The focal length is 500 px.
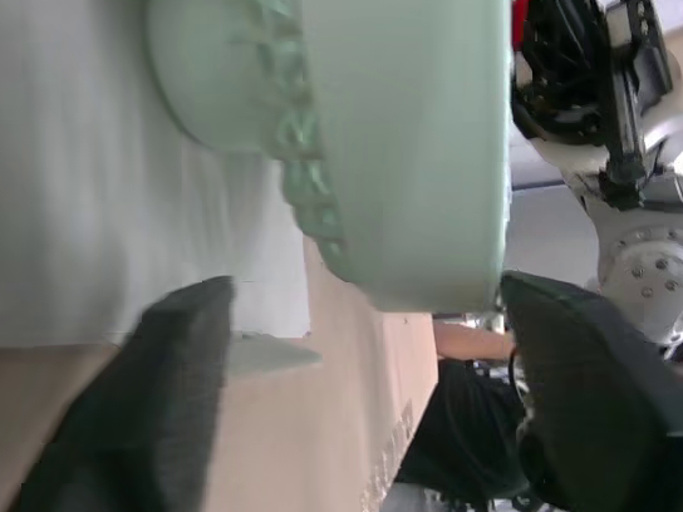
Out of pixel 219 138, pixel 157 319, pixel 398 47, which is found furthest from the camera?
pixel 219 138

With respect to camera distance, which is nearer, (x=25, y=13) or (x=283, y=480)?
(x=25, y=13)

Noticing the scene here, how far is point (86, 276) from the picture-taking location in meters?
0.087

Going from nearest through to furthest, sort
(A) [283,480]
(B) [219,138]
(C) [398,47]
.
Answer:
(C) [398,47], (B) [219,138], (A) [283,480]

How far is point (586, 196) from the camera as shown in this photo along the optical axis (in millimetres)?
279

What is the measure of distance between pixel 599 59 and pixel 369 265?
0.158 meters

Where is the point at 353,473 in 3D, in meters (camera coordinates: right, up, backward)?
(0.006, -0.105, -0.236)

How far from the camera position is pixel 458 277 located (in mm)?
82

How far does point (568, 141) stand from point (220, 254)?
0.172 metres

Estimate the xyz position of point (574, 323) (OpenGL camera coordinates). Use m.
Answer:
(0.034, -0.010, -0.072)

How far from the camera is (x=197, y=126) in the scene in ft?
0.388

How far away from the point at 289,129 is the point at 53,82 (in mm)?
42

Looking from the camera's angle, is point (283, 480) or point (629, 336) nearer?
point (629, 336)

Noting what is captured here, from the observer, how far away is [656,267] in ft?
0.871

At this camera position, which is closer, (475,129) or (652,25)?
(475,129)

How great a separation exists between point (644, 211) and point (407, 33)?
25.4 centimetres

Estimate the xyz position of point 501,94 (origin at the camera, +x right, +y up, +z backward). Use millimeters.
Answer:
(21, 22, -66)

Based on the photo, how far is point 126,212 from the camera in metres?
0.099

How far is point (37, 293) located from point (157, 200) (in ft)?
0.120

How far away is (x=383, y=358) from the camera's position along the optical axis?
0.314 meters

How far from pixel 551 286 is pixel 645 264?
228 mm

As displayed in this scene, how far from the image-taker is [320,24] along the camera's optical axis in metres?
0.067

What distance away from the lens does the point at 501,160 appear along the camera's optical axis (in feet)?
0.229
